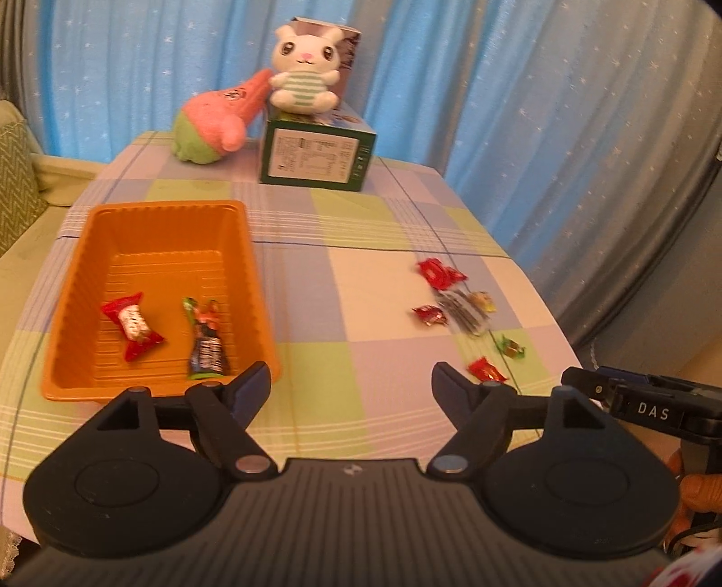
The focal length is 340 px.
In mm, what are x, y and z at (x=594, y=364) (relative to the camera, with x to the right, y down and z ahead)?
(995, 322, 1100)

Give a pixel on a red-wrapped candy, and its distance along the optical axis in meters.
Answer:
(132, 324), 0.280 meters

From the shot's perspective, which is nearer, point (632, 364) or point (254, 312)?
point (254, 312)

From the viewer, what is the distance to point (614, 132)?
761 mm

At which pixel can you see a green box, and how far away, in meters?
[315,156], 0.577 meters

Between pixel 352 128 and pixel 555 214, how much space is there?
0.853m

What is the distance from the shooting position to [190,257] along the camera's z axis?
41.0cm

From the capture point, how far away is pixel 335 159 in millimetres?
592

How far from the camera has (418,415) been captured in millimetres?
336

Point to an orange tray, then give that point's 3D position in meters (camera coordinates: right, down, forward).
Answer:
[94,225], at (-0.315, -0.074, 0.319)

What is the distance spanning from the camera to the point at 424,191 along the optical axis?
752 millimetres

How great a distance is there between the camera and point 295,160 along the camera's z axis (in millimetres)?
573

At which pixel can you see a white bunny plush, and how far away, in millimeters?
[304, 76], 502 millimeters

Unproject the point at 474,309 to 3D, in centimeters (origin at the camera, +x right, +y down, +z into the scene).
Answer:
(17.1, 3.4, 45.3)

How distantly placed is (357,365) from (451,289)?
22.2 centimetres

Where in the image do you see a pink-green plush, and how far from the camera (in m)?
(216,123), 0.535 m

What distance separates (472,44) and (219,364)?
85.9 centimetres

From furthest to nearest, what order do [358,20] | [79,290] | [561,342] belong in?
[358,20] → [561,342] → [79,290]

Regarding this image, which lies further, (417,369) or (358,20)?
(358,20)

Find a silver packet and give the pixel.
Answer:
(462, 309)

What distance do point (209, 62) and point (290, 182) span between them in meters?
0.521

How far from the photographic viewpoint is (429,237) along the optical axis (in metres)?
0.600

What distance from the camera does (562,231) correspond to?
1.056m
